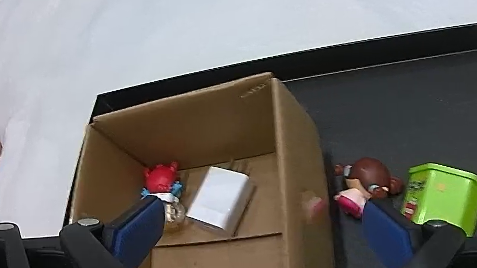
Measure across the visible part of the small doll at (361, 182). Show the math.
Actual size: about 4.1 cm
Endpoints: (335, 199), (386, 167)
Size in the image = sqrt((386 - 335)^2 + (199 - 167)^2) = 60 px
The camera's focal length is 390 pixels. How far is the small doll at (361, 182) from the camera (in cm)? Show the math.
Distance = focal length * actual size / size in the image = 390 * 4.1 / 60 = 26.6 cm
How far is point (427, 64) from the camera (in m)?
0.304
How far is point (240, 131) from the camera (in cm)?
27.6
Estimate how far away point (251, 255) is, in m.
0.270
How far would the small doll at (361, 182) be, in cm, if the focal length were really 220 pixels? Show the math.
Distance = focal length * actual size / size in the image = 220 * 4.1 / 60 = 15.0 cm
